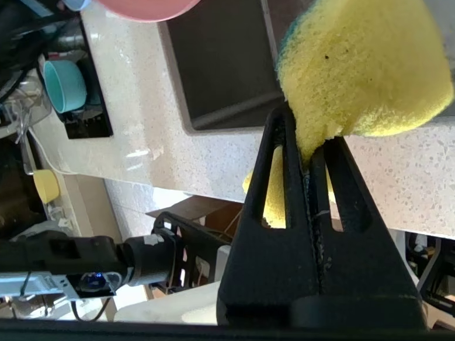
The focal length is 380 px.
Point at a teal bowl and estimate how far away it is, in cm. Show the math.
Position in the image: (64, 79)
Edge pixels: (59, 61), (71, 110)
Span in the image = √((71 - 59)² + (110 - 61)²) = 50 px
Physical span ≈ 10.9 cm
Distance from the camera = focal length · physical span / span in the image = 380 · 10.9 / 50 = 82.8 cm
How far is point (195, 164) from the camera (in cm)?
59.4
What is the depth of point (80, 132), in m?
0.97
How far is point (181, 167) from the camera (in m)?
0.63
